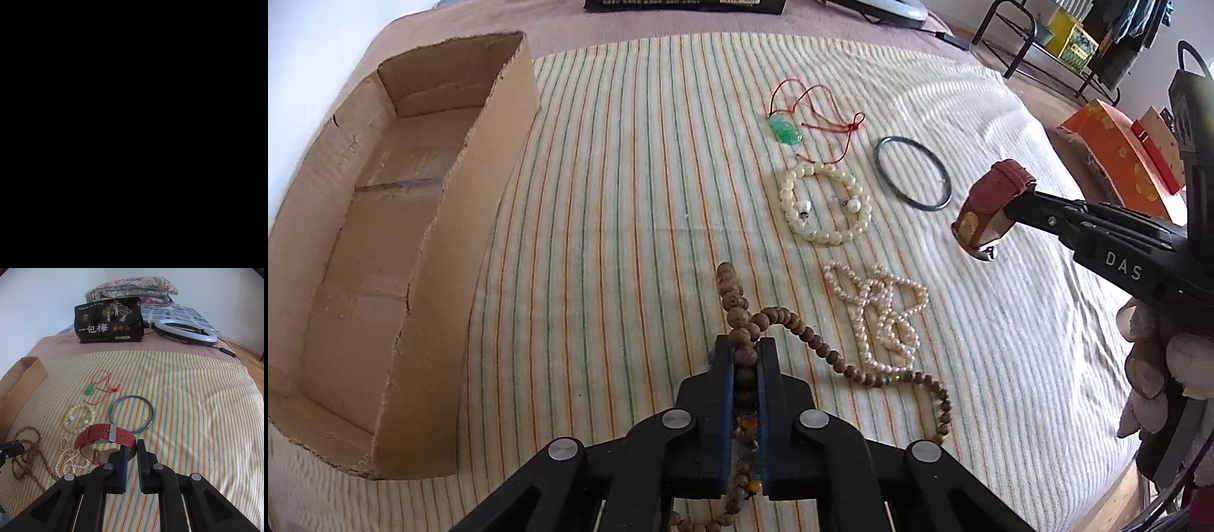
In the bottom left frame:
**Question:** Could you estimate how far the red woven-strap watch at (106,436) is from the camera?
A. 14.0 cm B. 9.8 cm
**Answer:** B.

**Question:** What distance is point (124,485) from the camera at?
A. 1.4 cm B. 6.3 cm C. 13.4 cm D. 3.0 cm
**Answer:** B.

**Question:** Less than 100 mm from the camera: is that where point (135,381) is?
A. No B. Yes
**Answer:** A.

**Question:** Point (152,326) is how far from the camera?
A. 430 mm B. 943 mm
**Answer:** A.

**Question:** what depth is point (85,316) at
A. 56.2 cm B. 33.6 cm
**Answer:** B.

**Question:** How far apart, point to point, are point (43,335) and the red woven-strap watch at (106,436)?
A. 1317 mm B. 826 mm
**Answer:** B.

